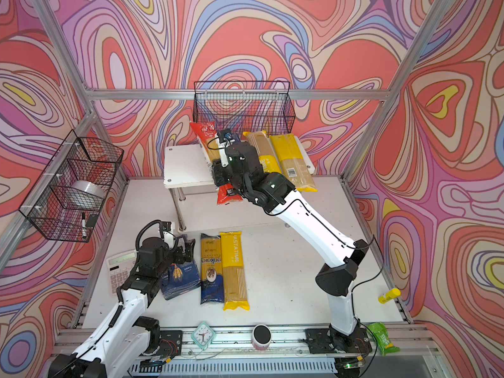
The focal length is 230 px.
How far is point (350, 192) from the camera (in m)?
1.247
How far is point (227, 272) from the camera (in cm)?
88.2
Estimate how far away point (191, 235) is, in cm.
100.3
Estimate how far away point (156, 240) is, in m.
0.660
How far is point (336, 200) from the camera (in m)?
1.150
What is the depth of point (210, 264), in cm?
90.2
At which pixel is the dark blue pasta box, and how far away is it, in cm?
(180, 278), 82.0 cm
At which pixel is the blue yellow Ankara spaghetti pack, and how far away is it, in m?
(213, 285), 0.846 m
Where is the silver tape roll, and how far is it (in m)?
(96, 189), 0.747 m
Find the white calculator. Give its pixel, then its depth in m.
(119, 266), 0.891 m
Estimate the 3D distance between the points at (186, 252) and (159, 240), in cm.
12.7
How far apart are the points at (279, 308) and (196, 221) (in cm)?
45.8
